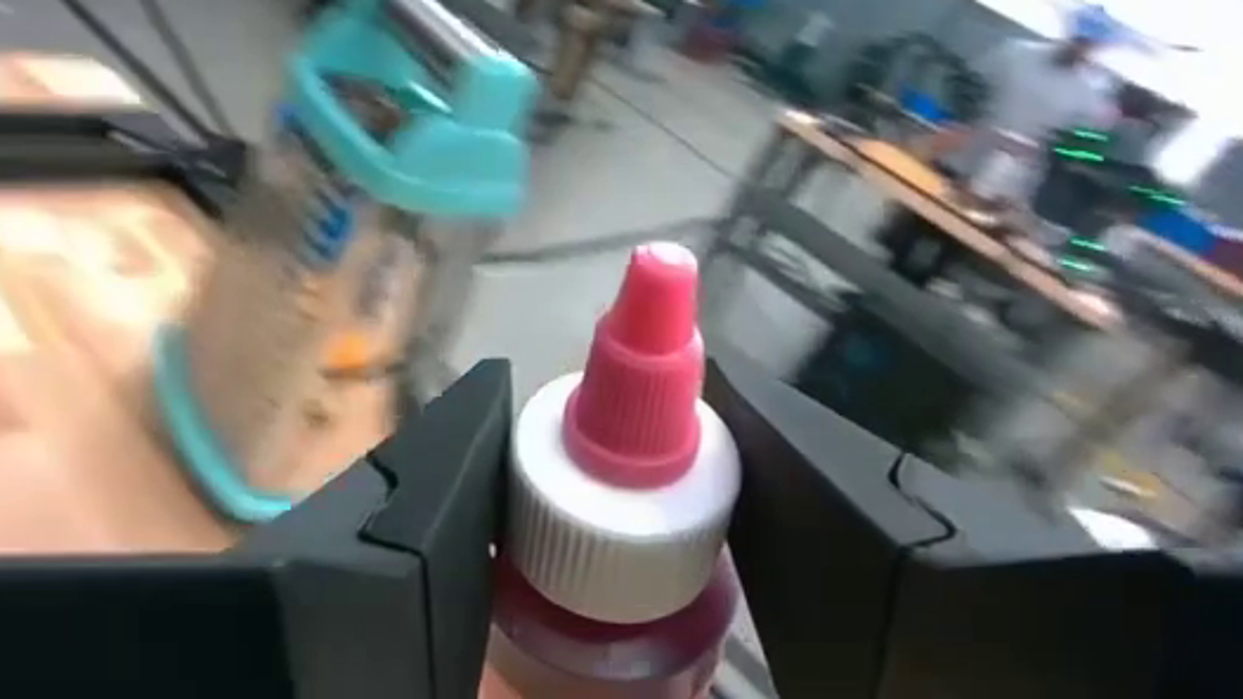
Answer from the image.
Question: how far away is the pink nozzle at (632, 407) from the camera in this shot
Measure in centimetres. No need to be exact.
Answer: 8

